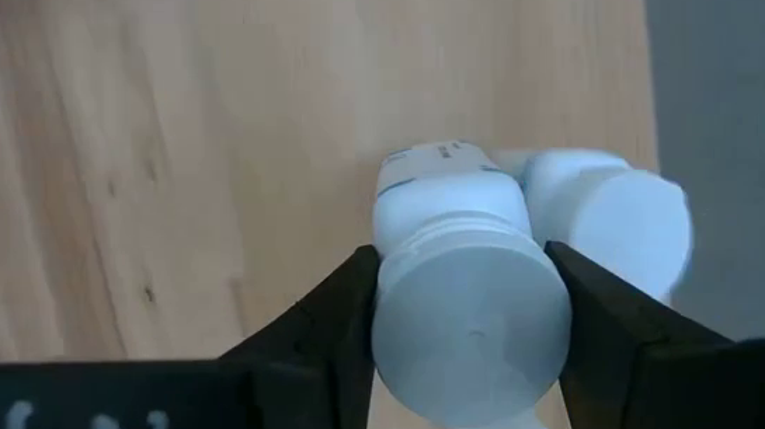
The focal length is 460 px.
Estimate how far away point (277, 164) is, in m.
0.18
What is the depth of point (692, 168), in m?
1.10
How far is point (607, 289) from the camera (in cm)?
8.0
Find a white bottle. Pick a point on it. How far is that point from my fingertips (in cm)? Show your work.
Where the fingertips would meet: pixel (448, 267), depth ≈ 10.9 cm
White bottle: pixel (473, 307), depth ≈ 8.1 cm
Ahead = object depth − fingertip depth = 8.1 − 10.9 = -2.8 cm
Right of the fingertips ≈ 0.2 cm
Down from the fingertips ≈ 0.3 cm
Straight-line distance = √(ahead² + right² + down²) = √((-2.8)² + 0.2² + 0.3²) = 2.8 cm
